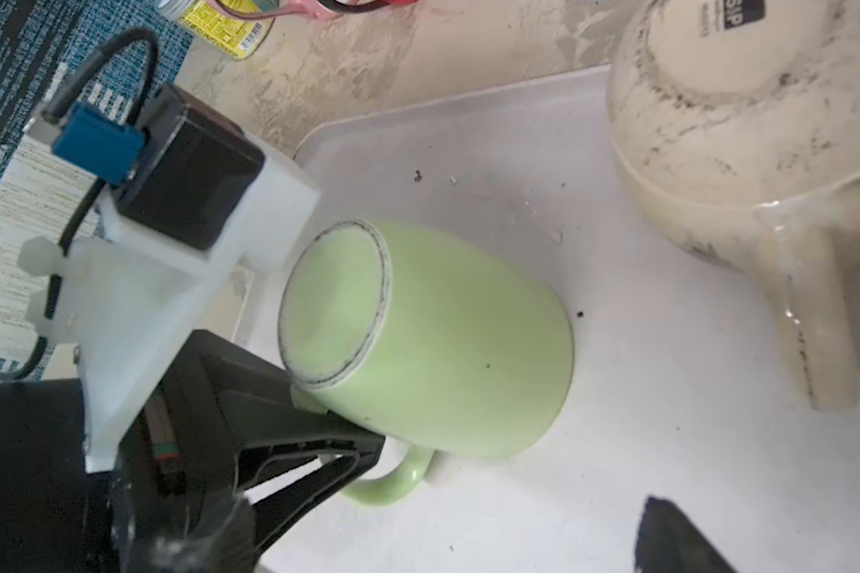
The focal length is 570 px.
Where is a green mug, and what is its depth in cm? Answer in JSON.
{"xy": [435, 328], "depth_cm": 19.6}
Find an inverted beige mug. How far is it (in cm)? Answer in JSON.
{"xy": [784, 109], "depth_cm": 14.1}
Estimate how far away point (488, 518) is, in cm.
24.3
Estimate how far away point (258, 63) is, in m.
0.565
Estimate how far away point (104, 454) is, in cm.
15.0
